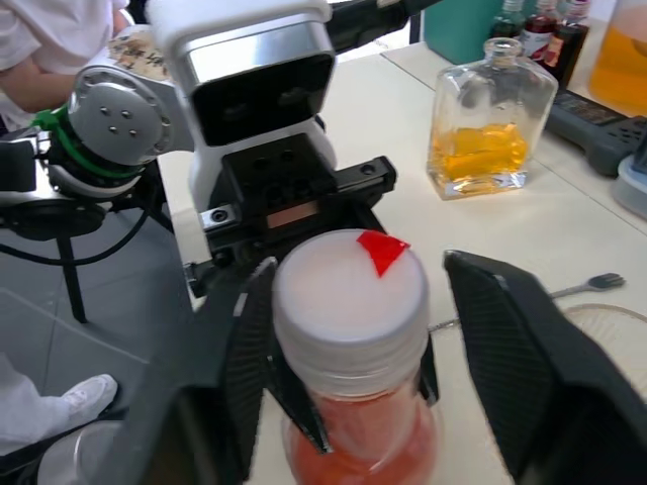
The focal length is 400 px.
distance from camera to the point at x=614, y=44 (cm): 48
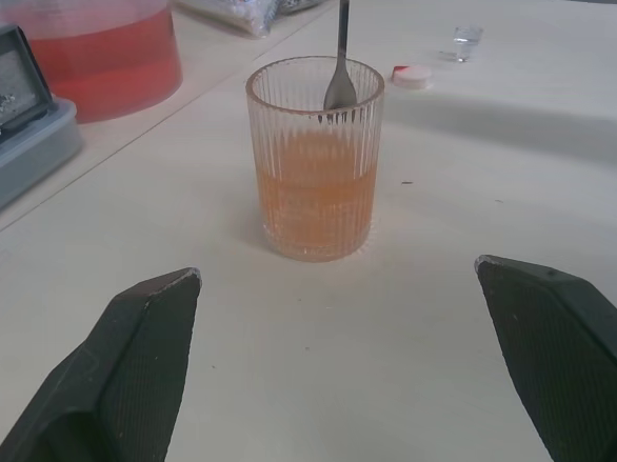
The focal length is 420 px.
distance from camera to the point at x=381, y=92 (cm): 20
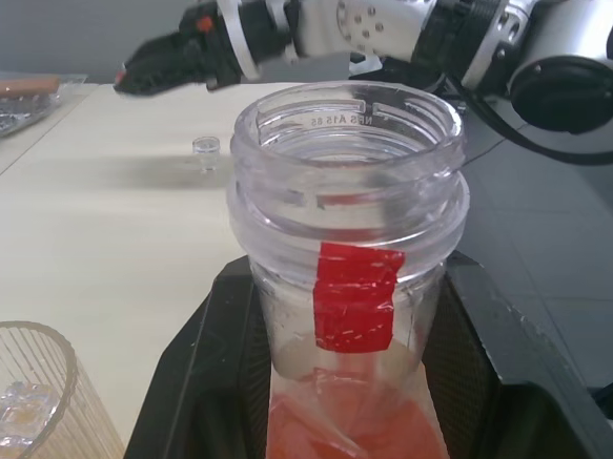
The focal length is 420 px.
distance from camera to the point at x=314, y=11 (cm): 30
